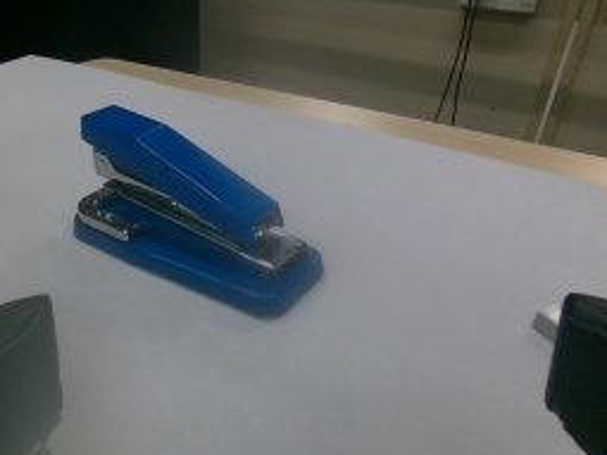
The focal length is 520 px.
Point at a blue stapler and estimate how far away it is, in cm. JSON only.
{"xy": [174, 215], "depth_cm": 25.0}
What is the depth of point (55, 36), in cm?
95.9
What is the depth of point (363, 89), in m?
1.453
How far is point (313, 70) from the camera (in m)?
1.501
